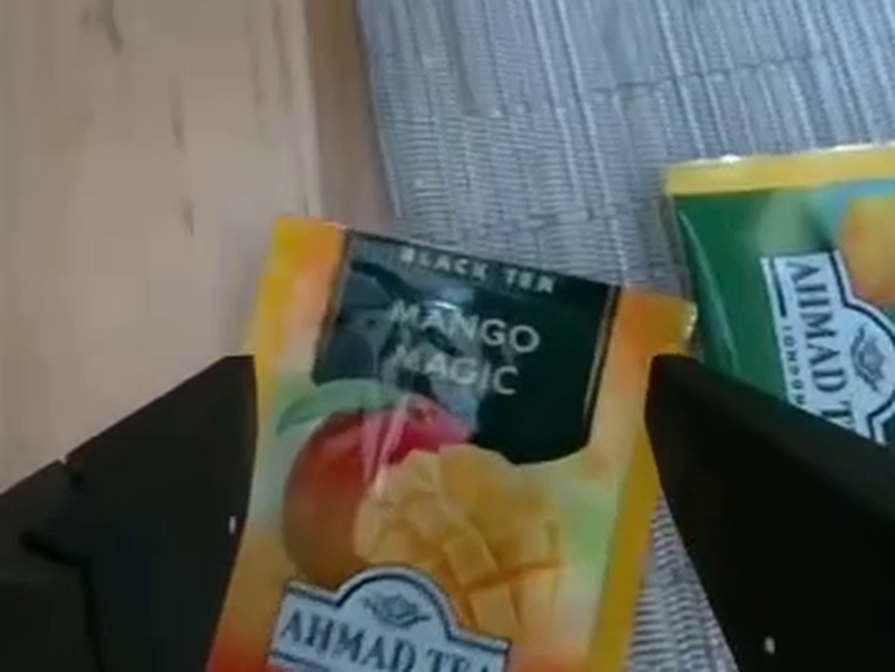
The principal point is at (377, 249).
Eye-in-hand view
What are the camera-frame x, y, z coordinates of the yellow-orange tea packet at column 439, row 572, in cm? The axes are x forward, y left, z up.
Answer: (10.9, -0.6, -4.4)
